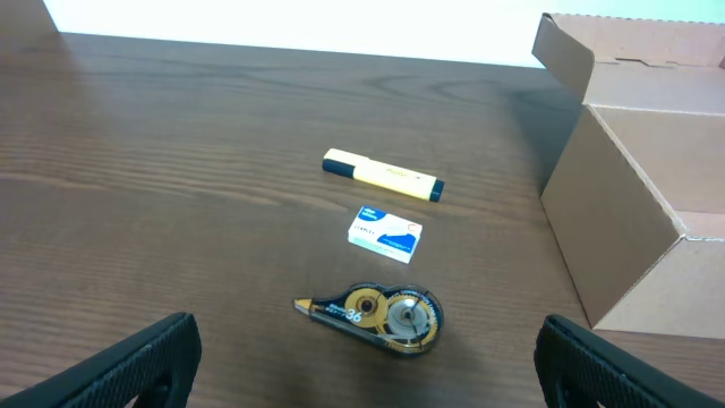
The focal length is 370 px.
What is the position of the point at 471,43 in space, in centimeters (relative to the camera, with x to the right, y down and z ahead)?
(16.2, -24.6, 55.9)

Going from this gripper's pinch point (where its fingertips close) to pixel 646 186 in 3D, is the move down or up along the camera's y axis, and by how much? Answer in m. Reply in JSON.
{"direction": "up", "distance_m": 0.045}

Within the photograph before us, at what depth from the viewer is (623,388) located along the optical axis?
6.5 centimetres

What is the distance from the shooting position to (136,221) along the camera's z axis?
30.5 centimetres

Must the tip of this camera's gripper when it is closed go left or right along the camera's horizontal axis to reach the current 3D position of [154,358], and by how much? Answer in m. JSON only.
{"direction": "left", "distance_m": 0.043}

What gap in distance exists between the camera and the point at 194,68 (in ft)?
1.705

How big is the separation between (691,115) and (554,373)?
31.1 cm

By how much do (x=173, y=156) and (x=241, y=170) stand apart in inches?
2.96

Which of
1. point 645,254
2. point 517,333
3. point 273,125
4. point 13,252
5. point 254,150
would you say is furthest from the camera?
point 273,125

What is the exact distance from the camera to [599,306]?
248 mm

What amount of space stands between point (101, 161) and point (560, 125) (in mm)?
511

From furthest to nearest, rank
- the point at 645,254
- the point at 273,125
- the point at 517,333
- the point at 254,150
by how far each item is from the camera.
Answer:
the point at 273,125 → the point at 254,150 → the point at 517,333 → the point at 645,254

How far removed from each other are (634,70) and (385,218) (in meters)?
0.288

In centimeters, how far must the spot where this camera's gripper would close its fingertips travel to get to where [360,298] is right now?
15.7

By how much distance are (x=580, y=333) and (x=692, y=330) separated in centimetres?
25.2

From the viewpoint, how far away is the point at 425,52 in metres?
0.574

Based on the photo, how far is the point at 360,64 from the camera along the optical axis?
1.815 feet

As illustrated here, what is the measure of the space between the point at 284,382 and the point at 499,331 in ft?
0.470

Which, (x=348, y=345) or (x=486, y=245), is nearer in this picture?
(x=348, y=345)

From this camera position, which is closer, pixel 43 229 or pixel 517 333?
pixel 517 333

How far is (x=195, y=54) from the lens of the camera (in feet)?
1.812

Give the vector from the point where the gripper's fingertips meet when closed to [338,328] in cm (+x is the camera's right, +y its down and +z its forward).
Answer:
(-1.7, 4.6, 14.3)

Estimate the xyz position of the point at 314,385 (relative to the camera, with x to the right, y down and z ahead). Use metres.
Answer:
(-0.030, 0.107, 0.217)

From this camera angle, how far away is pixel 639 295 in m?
0.229

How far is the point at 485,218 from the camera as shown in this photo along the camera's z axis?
1.070ft

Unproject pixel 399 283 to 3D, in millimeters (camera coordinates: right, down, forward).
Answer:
(25, 58, 272)

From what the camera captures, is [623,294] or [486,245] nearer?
[623,294]
